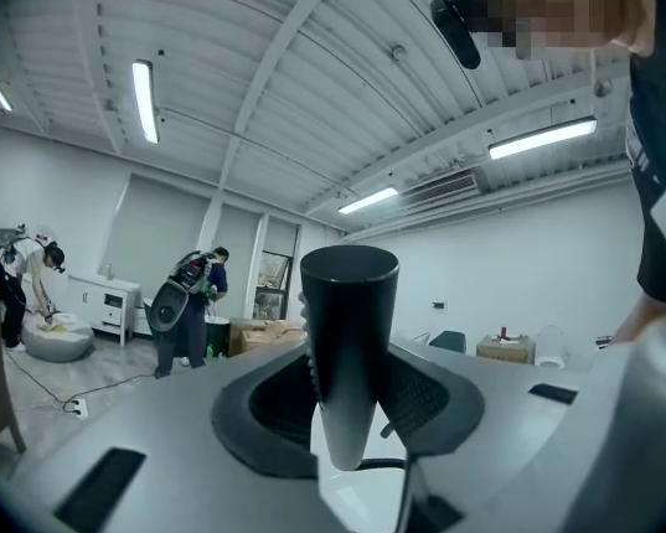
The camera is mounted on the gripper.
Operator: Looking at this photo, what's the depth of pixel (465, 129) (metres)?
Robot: 1.226 metres
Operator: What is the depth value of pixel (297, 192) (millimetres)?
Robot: 3232 millimetres
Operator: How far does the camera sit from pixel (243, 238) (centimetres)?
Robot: 330.9 centimetres
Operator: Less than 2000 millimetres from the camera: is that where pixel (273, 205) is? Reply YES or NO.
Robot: NO
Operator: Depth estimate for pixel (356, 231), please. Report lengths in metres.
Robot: 4.326 metres
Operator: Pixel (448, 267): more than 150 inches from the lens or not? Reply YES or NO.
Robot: NO
